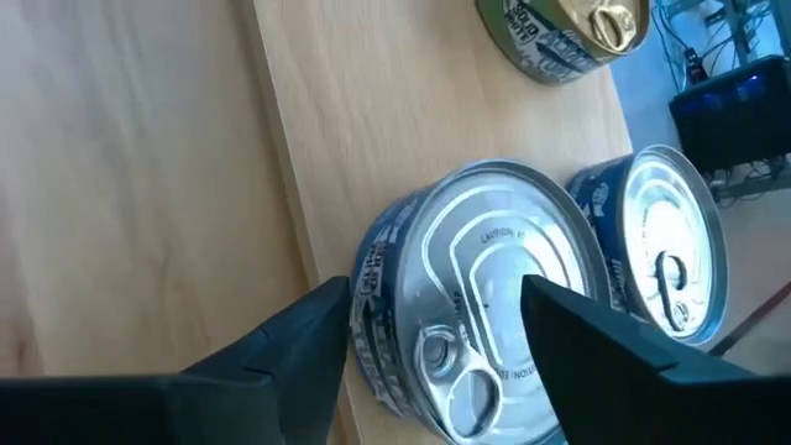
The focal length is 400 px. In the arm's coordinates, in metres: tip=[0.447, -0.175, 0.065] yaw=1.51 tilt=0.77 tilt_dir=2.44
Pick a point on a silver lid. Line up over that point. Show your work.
Silver lid: at (481, 284)
Spot straight below the gripper: (442, 291)
Error right in the image ≈ 0.010 m
Error up in the image ≈ 0.002 m
Image right, in the arm's axes = (cos(yaw), sin(yaw)) = (cos(1.51), sin(1.51)) = (0.061, 0.998)
Image up, in the arm's axes = (-sin(yaw), cos(yaw)) = (-0.998, 0.061)
Move = error right × image right + error up × image up = 0.010 × (0.061, 0.998) + 0.002 × (-0.998, 0.061) = (-0.001, 0.010) m
Target = tip + move = (0.447, -0.175) + (-0.001, 0.010) = (0.446, -0.165) m
Length of the move = √((-0.001)² + 0.010²) = 0.010 m
Lined up to begin with (within 0.02 m)? 0.010 < 0.02, so yes
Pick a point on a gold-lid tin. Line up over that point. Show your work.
Gold-lid tin: at (562, 30)
Spot straight below the gripper: (442, 291)
Error right in the image ≈ 0.059 m
Error up in the image ≈ 0.105 m
Image right, in the arm's axes = (cos(yaw), sin(yaw)) = (cos(1.51), sin(1.51)) = (0.061, 0.998)
Image up, in the arm's axes = (-sin(yaw), cos(yaw)) = (-0.998, 0.061)
Move = error right × image right + error up × image up = 0.059 × (0.061, 0.998) + 0.105 × (-0.998, 0.061) = (-0.101, 0.065) m
Target = tip + move = (0.447, -0.175) + (-0.101, 0.065) = (0.346, -0.110) m
Length of the move = √((-0.101)² + 0.065²) = 0.120 m
Lined up to begin with (within 0.02 m)? 0.120 ≥ 0.02, so no
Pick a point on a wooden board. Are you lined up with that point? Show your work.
Wooden board: at (408, 111)
Spot straight below the gripper: (442, 291)
Error right in the image ≈ 0.004 m
Error up in the image ≈ 0.066 m
Image right, in the arm's axes = (cos(yaw), sin(yaw)) = (cos(1.51), sin(1.51)) = (0.061, 0.998)
Image up, in the arm's axes = (-sin(yaw), cos(yaw)) = (-0.998, 0.061)
Move = error right × image right + error up × image up = 0.004 × (0.061, 0.998) + 0.066 × (-0.998, 0.061) = (-0.066, 0.008) m
Target = tip + move = (0.447, -0.175) + (-0.066, 0.008) = (0.381, -0.167) m
Length of the move = √((-0.066)² + 0.008²) = 0.066 m
Lined up (within 0.02 m)? 0.066 ≥ 0.02, so no
